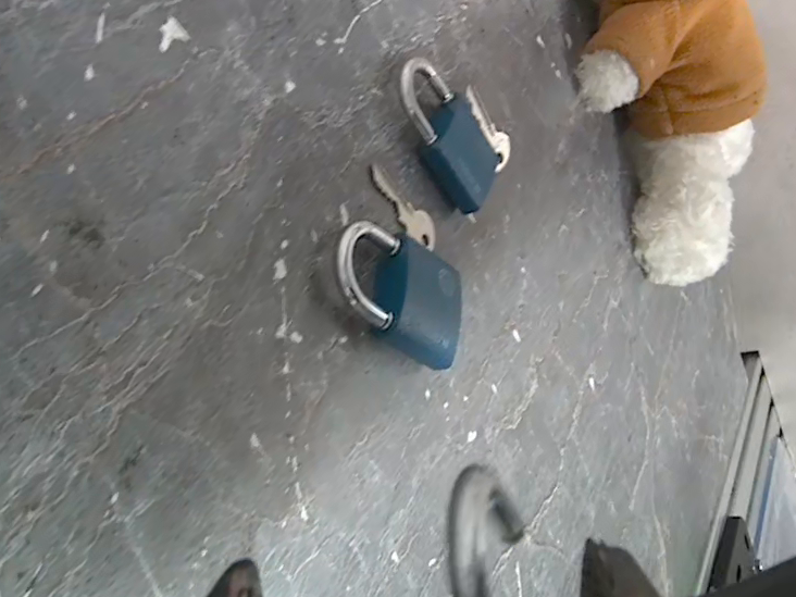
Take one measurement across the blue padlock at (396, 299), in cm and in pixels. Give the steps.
Real size ≈ 3.6 cm
Opposite edges: (376, 332), (428, 249)
Apparent size = √((428 − 376)² + (332 − 249)²) = 98 px
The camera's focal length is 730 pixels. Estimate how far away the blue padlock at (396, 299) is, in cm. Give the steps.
Distance from the camera = focal length × real size ÷ apparent size = 730 × 3.6 ÷ 98 = 26.8 cm
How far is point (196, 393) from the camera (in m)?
0.192
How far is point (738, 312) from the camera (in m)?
0.710
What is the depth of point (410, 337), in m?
0.252
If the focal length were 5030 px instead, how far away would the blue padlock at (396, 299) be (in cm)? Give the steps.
Distance from the camera = focal length × real size ÷ apparent size = 5030 × 3.6 ÷ 98 = 184.8 cm
